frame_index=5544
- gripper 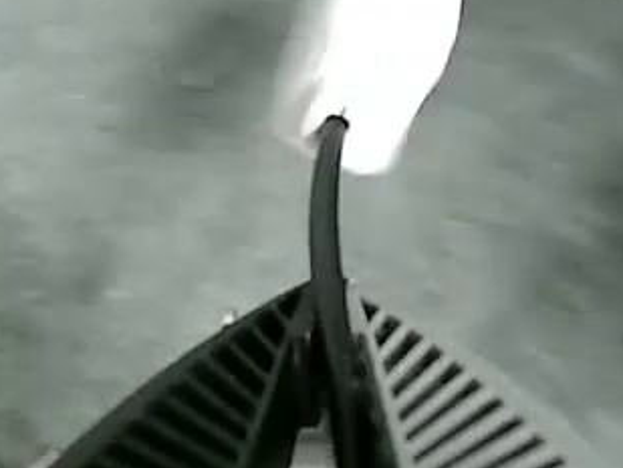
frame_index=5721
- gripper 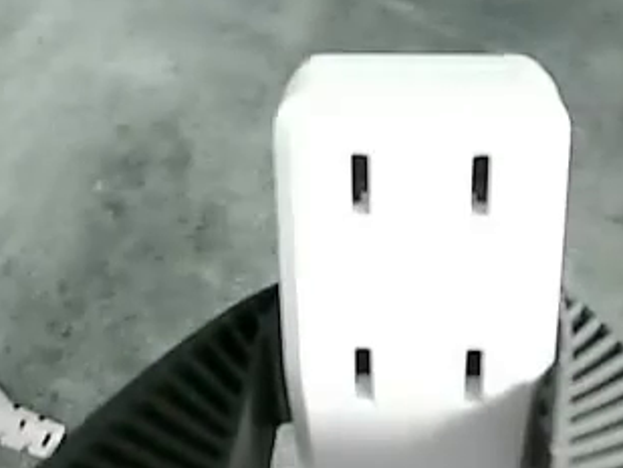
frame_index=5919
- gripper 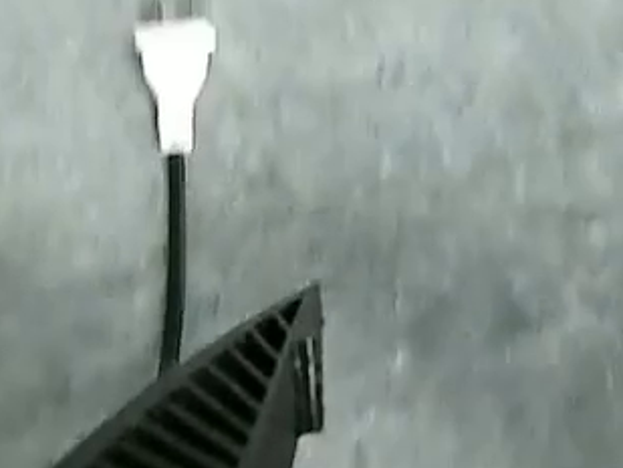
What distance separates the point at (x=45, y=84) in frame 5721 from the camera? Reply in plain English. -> The camera is 20.8 cm from the point at (x=45, y=84) in frame 5721.
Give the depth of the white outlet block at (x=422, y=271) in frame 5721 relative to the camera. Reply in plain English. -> The white outlet block at (x=422, y=271) in frame 5721 sits about 10.3 cm away.
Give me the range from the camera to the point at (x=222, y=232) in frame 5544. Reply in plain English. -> About 25.6 cm.
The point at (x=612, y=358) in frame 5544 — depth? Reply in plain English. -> Its depth is about 23.1 cm.
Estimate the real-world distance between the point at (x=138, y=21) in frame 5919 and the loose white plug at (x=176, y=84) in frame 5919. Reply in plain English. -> Just about 3.1 cm.
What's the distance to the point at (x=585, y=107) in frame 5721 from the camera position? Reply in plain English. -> Estimated at 19.2 cm.
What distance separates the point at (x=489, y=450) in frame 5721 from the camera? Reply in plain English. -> 11.2 cm from the camera.
